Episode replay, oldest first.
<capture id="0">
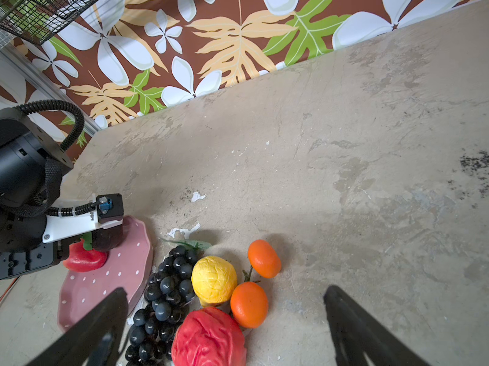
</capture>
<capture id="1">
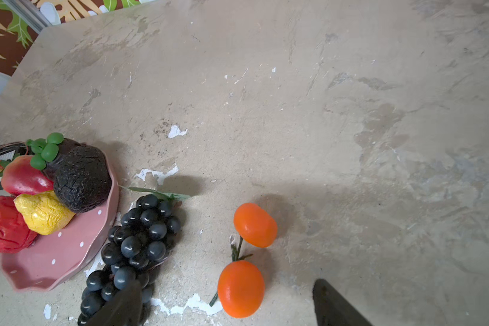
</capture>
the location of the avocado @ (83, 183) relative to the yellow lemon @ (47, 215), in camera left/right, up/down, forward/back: 50 millimeters to the right, 37 millimeters up and 8 millimeters back
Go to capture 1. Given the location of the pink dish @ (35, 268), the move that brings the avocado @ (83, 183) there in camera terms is 90 millimeters to the left, 110 millimeters down and 34 millimeters forward.
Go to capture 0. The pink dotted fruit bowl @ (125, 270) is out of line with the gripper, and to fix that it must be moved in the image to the right.
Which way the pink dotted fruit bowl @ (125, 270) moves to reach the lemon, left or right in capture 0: right.
